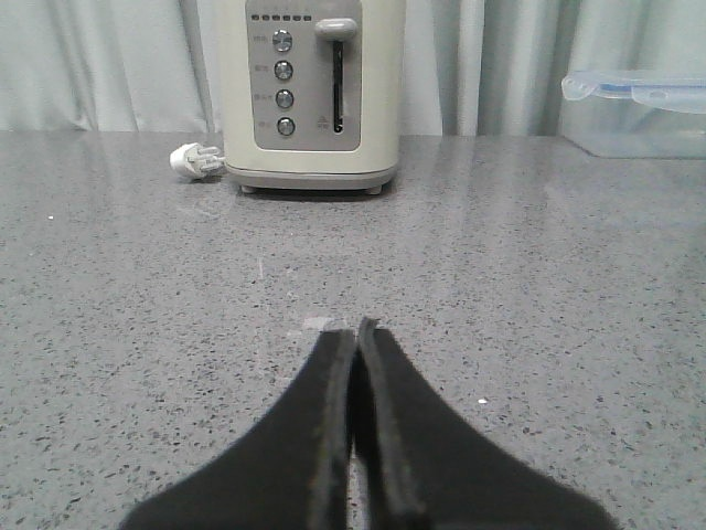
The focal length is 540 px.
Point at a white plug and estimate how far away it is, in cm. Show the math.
Location: (194, 160)
Opposite edges: (197, 142), (197, 178)
Span in the image = 178 - 142 = 36 px
True span ≈ 3.3 cm
Distance = focal length * true span / span in the image = 540 * 3.3 / 36 = 49.5 cm
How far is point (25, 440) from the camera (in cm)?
20.7
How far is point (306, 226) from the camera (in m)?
0.401
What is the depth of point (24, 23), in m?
0.631
